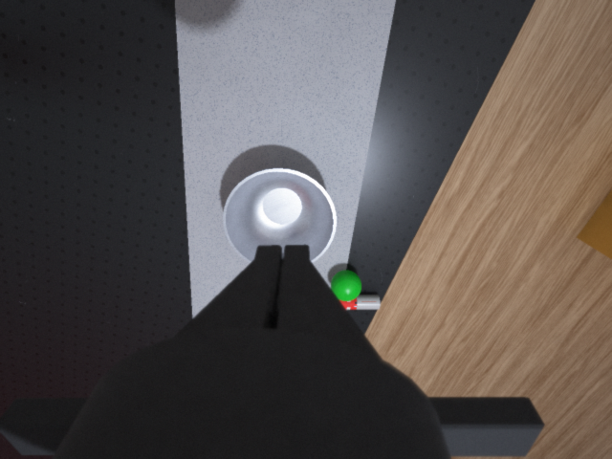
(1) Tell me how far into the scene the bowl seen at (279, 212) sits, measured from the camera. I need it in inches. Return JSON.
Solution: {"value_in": 17.1}
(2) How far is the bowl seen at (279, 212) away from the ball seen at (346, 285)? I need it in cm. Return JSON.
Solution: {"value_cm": 13.1}
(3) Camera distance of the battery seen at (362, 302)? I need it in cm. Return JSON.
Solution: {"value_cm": 48.2}
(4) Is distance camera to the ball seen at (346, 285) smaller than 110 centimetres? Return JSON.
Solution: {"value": true}
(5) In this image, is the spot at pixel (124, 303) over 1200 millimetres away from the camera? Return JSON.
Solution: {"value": false}
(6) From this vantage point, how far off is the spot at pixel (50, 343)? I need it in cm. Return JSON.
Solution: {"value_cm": 53.3}
